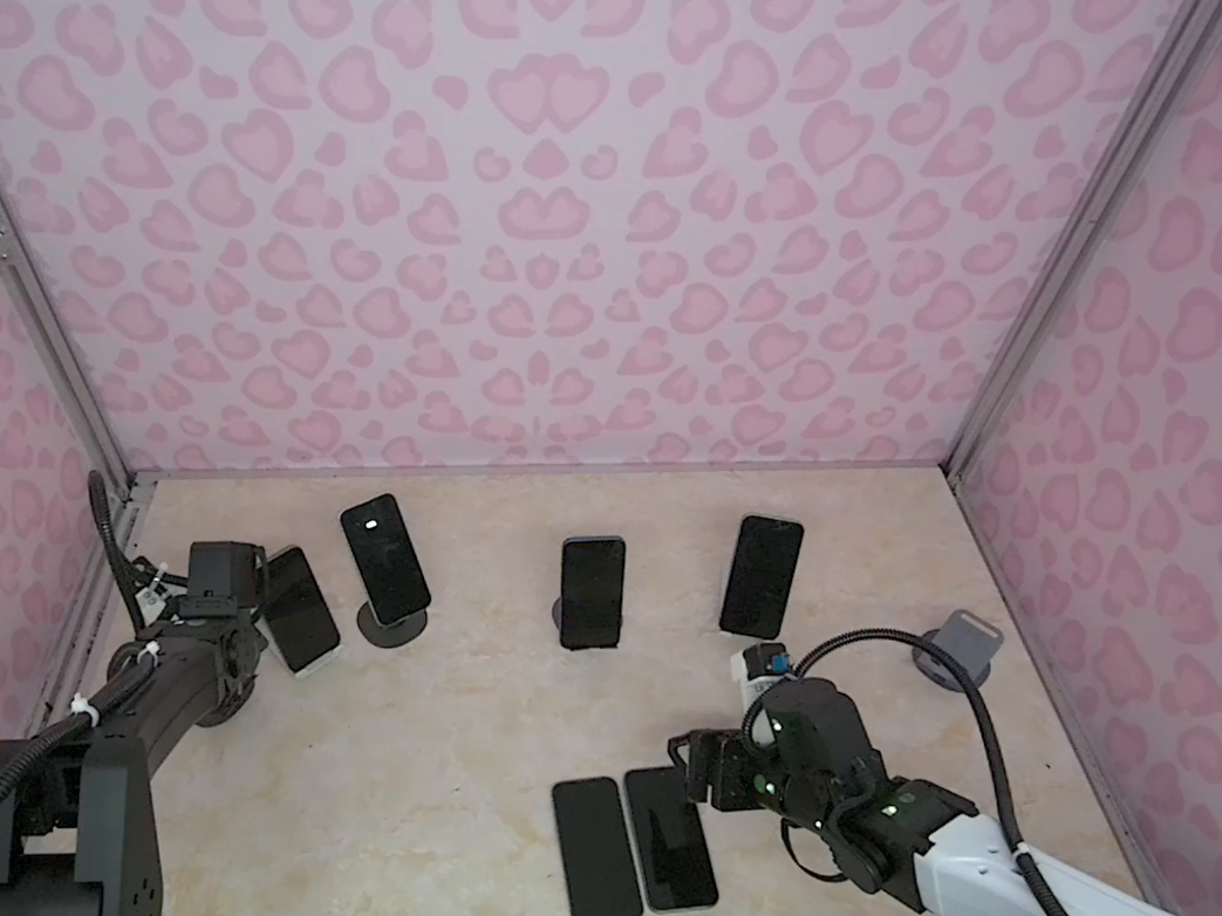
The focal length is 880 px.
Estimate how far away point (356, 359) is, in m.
1.119
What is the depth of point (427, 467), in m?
1.259
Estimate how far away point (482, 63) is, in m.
0.864
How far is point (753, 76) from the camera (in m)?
0.878
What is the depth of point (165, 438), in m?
1.213
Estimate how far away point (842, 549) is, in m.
1.160
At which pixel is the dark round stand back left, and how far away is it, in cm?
(396, 635), 104.4 cm
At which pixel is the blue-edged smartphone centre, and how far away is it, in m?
(593, 568), 0.976 m
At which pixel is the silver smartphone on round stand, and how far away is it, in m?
(376, 533), 0.974 m
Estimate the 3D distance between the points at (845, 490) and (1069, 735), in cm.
40.0
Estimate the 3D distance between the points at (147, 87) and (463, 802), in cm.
79.2
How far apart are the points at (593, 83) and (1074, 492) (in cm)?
73.4
